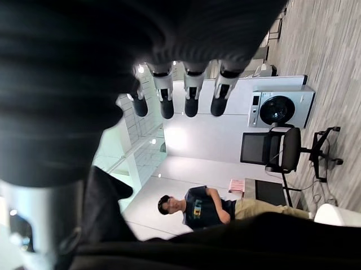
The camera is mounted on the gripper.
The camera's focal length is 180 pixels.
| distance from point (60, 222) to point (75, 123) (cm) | 4.8 |
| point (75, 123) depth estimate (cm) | 6.1 |
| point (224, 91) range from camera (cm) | 15.2 |
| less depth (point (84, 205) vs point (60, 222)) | point (60, 222) |
